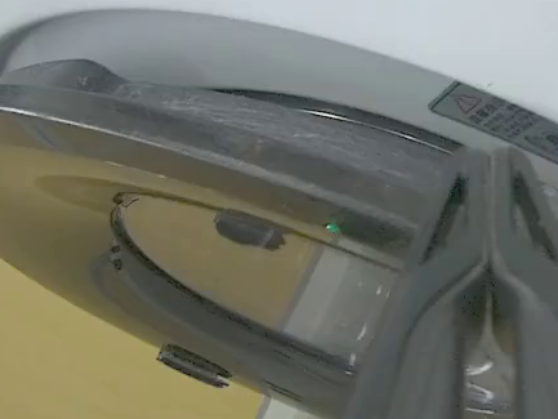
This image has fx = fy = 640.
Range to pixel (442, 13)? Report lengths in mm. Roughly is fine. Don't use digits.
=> One hundred sixty-three millimetres.
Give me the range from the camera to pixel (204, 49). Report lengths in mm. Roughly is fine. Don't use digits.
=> Two hundred sixteen millimetres.
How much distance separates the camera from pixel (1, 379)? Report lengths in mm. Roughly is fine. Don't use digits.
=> One thousand one hundred forty-four millimetres.
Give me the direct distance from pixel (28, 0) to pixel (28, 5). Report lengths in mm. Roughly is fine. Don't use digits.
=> Three millimetres.
